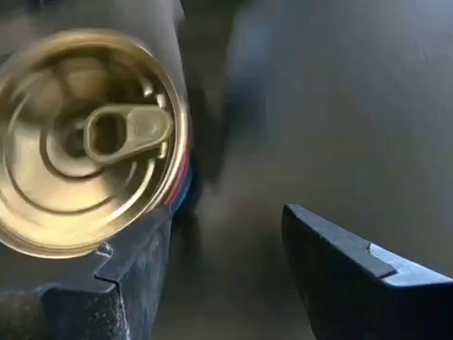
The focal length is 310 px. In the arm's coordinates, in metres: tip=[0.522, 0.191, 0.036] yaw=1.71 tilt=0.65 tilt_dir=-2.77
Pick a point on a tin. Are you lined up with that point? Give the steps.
Tin: pixel (73, 142)
Where the gripper would land if lowered straight down: (238, 227)
Gap right in the picture ≈ -0.068 m
Gap up in the picture ≈ 0.035 m
Picture right, in the arm's axes = (cos(yaw), sin(yaw)) = (cos(1.71), sin(1.71)) = (-0.139, 0.990)
Picture up, in the arm's axes = (-sin(yaw), cos(yaw)) = (-0.990, -0.139)
Move = gap right × picture right + gap up × picture up = -0.068 × (-0.139, 0.990) + 0.035 × (-0.990, -0.139) = (-0.025, -0.072) m
New position = tip + move = (0.522, 0.191) + (-0.025, -0.072) = (0.497, 0.119) m
Distance to move = √((-0.025)² + (-0.072)²) = 0.076 m
Lined up (within 0.02 m)? 0.076 ≥ 0.02, so no
